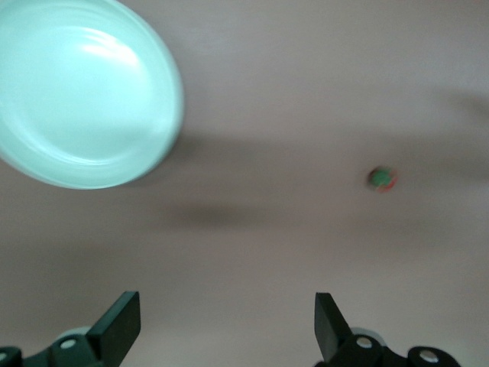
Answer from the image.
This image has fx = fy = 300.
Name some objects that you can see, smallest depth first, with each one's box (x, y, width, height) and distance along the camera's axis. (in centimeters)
- light turquoise plate: [0, 0, 183, 189], 31.9 cm
- small green red object: [368, 166, 30, 27], 41.8 cm

